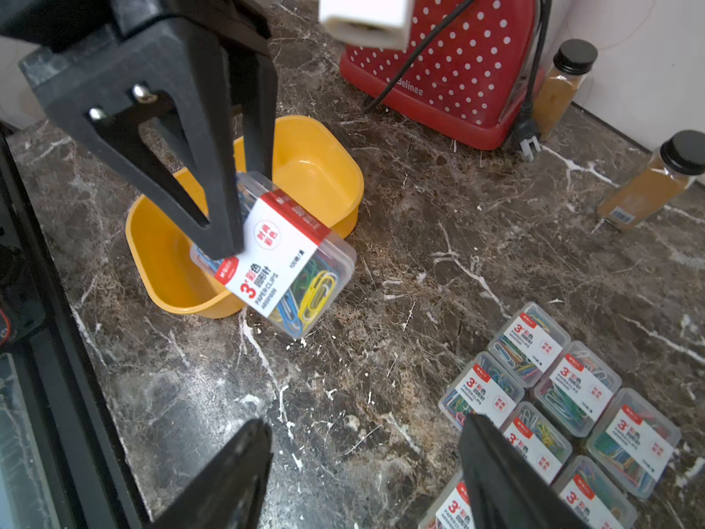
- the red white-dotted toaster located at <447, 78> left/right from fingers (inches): right 4
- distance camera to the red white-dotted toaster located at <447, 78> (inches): 14
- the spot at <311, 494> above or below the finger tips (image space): below
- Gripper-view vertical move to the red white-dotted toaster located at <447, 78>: up
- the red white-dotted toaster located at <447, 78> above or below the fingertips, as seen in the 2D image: above
